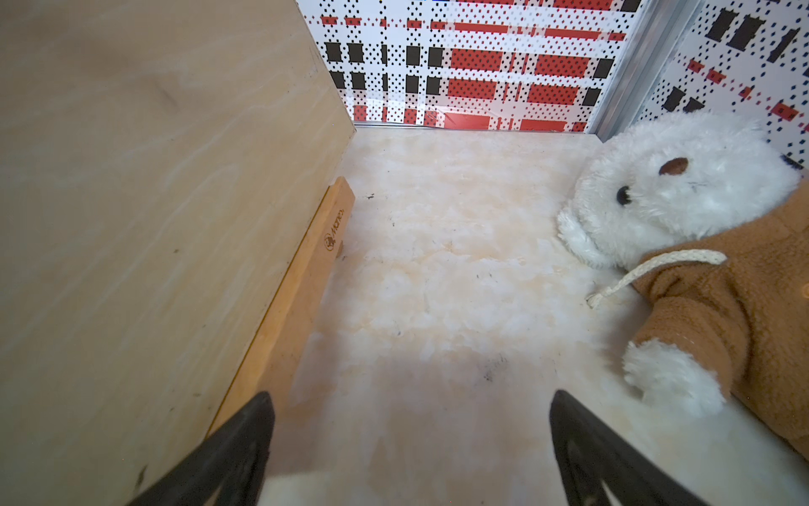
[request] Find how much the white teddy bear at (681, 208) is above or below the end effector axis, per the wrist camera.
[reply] up: 31 mm
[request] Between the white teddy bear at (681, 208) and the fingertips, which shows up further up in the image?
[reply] the white teddy bear at (681, 208)
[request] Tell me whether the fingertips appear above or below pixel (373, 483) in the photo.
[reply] above
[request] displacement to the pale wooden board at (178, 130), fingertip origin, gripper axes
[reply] left: 96 mm; up: 76 mm; forward: 61 mm
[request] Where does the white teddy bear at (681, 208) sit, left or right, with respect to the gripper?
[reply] right
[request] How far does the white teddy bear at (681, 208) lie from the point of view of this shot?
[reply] 173 mm
